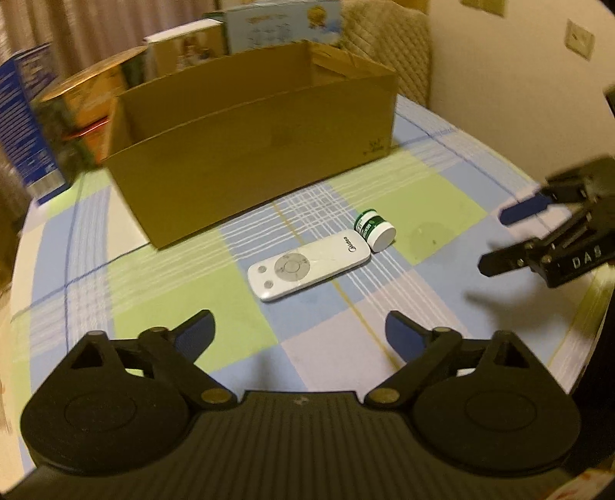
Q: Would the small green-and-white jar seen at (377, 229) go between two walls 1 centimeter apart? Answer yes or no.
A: no
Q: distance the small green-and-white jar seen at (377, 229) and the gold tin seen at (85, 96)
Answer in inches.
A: approx. 18.1 inches
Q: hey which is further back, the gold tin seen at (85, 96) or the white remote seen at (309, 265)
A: the gold tin
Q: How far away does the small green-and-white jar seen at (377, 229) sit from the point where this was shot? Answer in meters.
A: approx. 0.263 meters
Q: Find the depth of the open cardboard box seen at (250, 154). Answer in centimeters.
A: approx. 27.0 centimeters
